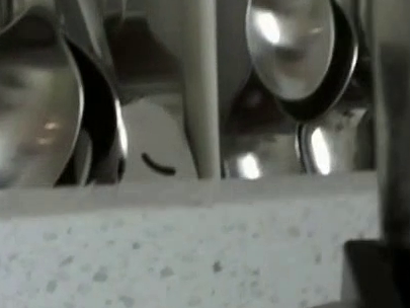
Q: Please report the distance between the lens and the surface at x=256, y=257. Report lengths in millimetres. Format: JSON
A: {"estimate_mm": 214}
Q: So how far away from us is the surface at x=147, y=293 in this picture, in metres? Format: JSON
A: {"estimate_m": 0.212}
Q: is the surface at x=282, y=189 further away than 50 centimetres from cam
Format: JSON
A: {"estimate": false}
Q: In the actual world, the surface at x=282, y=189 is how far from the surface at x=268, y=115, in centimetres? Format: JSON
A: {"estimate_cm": 11.9}
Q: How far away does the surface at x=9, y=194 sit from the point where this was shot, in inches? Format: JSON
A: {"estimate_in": 8.8}
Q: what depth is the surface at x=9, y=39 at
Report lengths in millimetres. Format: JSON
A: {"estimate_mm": 327}
